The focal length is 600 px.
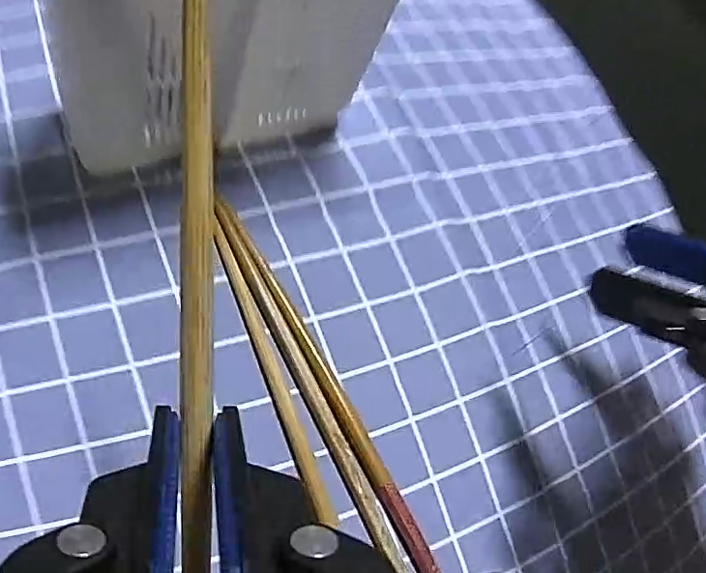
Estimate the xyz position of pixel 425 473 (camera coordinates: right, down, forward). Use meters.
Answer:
(0.034, 0.080, 0.250)

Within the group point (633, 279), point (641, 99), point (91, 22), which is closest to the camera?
point (91, 22)

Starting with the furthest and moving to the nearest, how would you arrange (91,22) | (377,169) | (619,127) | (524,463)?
(619,127)
(377,169)
(524,463)
(91,22)

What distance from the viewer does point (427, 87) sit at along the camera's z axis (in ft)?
1.134

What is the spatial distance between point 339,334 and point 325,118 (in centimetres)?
11.0

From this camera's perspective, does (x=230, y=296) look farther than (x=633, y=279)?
Yes

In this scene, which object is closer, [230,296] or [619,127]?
[230,296]

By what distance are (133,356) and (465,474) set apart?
15.4 centimetres

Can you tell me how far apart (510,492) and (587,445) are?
0.183 ft

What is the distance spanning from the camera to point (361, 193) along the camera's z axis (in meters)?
0.296

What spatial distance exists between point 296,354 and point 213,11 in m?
0.141

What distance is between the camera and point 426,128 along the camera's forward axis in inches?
12.98

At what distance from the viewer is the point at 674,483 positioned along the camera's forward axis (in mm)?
297

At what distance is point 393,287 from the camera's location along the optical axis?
0.280m

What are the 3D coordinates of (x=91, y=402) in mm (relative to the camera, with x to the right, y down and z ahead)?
(-101, 47, 214)

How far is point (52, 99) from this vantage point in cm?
26.2

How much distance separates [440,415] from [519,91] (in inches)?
8.99

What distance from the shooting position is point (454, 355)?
0.277 meters

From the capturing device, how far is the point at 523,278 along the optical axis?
310 millimetres

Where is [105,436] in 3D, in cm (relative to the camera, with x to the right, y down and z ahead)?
(-9.4, 5.9, 21.1)

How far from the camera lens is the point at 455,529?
0.245 metres

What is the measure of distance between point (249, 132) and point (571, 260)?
193 millimetres

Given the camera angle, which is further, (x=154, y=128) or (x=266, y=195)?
(x=266, y=195)
